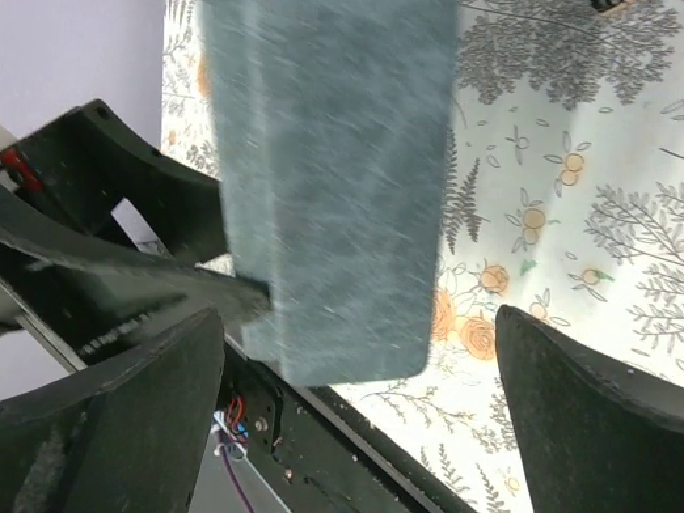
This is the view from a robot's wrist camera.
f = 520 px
Point (x=312, y=182) lies at roughly 18 cm from the camera.
Point (x=235, y=435) lies at roughly 58 cm from the camera.
Point (x=105, y=149) lies at roughly 26 cm from the camera.
Point (x=134, y=85) lies at roughly 70 cm from the camera.
Point (x=195, y=257) lies at roughly 29 cm from the camera.
Point (x=205, y=433) lies at roughly 13 cm from the camera.
From the lens, point (x=481, y=258) is about 31 cm away.
